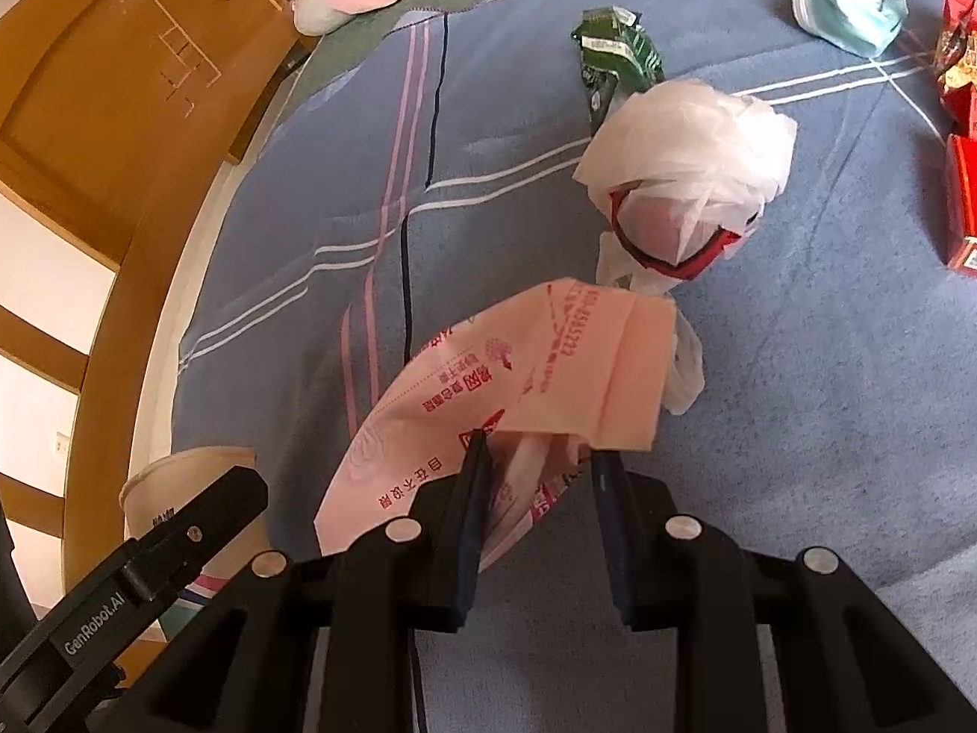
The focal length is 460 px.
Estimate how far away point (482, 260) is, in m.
0.22
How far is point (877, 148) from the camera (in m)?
0.16
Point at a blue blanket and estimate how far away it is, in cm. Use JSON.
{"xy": [915, 419], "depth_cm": 11.6}
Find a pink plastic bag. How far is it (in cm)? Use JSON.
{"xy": [562, 372], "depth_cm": 10.5}
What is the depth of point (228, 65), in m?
0.49
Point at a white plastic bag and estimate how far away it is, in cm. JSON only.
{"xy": [683, 170], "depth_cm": 13.2}
